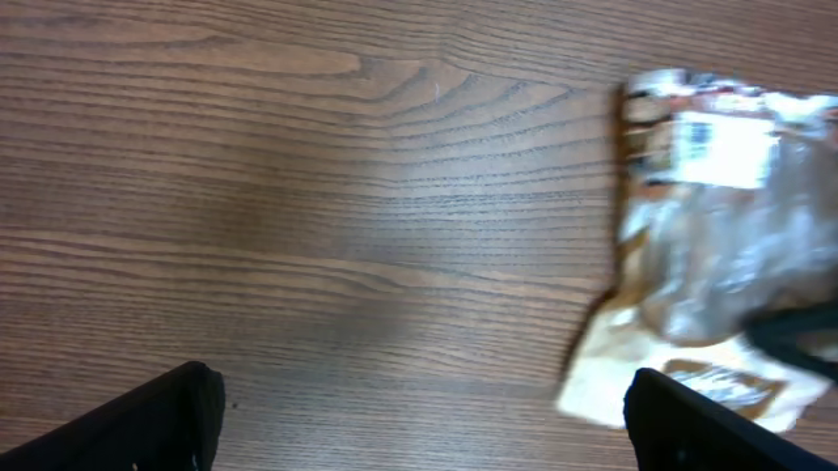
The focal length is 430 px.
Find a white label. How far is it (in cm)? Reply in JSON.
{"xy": [723, 151], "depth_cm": 27.8}
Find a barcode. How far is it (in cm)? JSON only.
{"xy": [699, 130], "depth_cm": 27.5}
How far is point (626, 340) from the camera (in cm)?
28.4
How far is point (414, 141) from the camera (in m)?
0.259
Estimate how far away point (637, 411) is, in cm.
9.1
